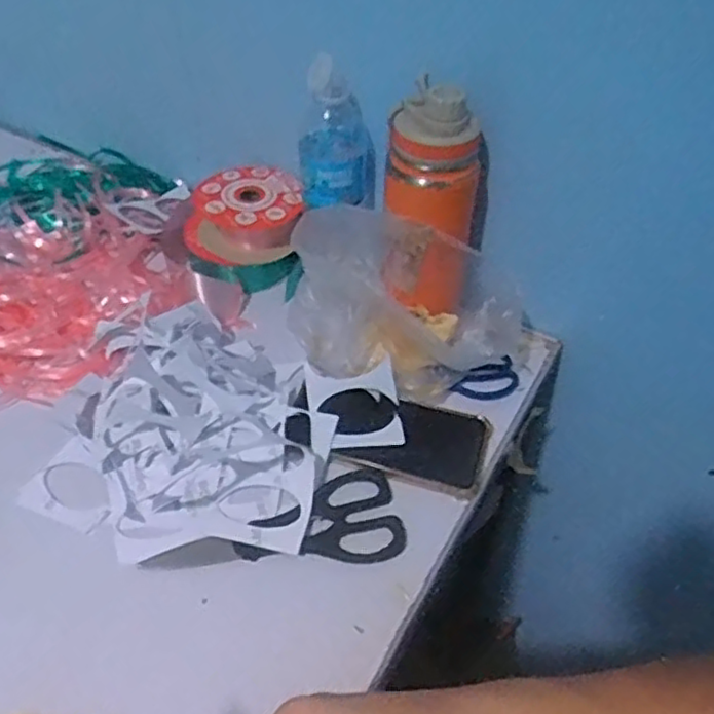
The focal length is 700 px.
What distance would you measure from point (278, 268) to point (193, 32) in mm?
251

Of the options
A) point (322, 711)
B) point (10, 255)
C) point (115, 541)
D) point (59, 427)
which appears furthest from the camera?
point (10, 255)

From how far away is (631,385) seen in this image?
67.2cm

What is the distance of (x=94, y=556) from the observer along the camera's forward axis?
1.709 feet

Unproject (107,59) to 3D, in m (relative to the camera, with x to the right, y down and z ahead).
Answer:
(-0.288, -0.344, 0.807)

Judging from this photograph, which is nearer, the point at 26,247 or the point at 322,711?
the point at 322,711

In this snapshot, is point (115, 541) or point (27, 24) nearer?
point (115, 541)

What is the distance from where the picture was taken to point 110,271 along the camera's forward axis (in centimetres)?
73.5

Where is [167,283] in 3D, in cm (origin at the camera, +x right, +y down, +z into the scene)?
(-19.3, -7.6, 71.4)

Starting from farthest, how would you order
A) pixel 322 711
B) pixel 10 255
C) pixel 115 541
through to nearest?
pixel 10 255 > pixel 115 541 > pixel 322 711

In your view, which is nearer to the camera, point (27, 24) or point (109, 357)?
point (109, 357)

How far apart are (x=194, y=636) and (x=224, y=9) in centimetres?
55.9

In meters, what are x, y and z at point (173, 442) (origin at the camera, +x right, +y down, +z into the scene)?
(-0.151, 0.070, 0.574)

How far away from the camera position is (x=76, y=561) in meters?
0.519

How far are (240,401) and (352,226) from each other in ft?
0.590

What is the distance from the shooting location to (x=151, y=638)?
48.7 cm

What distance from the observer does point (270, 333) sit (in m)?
0.691

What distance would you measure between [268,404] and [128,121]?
0.451m

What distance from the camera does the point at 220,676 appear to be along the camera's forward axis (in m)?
0.464

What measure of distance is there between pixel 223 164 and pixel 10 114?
1.257 ft

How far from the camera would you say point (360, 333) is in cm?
62.2

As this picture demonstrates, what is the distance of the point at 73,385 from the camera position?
628mm

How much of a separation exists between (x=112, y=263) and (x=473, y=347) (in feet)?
1.311
